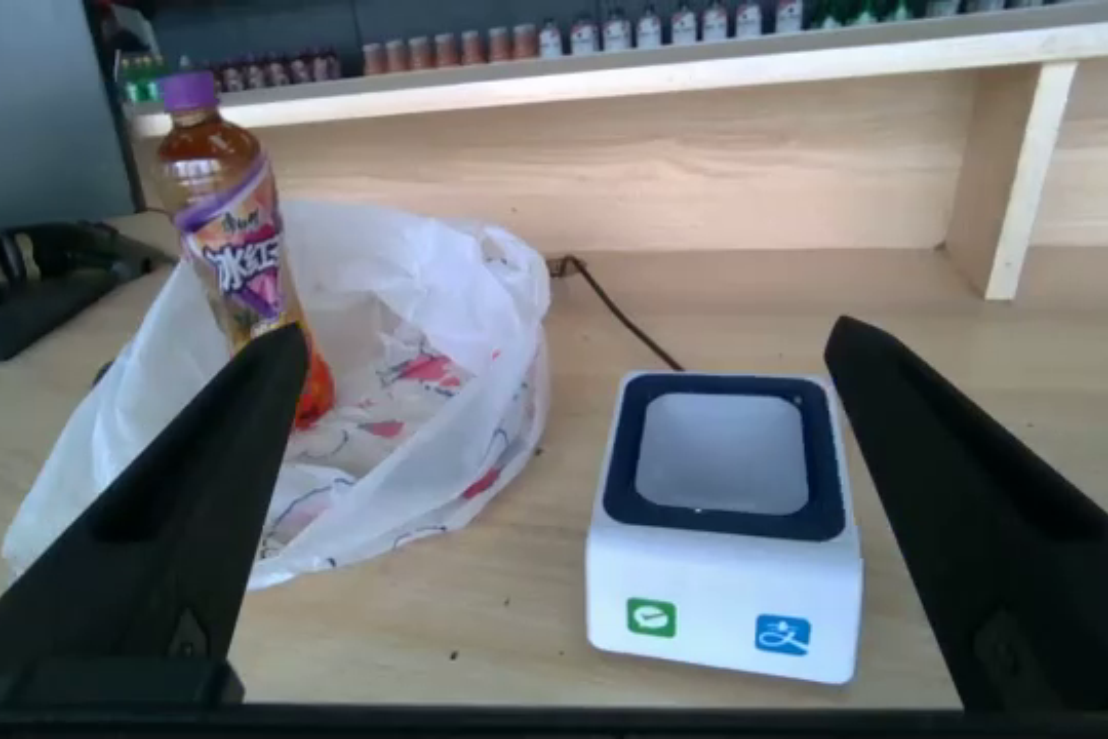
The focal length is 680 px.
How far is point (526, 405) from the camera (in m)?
0.404
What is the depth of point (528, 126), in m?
0.628
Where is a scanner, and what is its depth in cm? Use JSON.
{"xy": [727, 522], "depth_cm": 25.7}
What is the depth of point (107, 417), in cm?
39.0
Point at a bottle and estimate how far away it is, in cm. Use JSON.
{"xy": [232, 243], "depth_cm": 39.5}
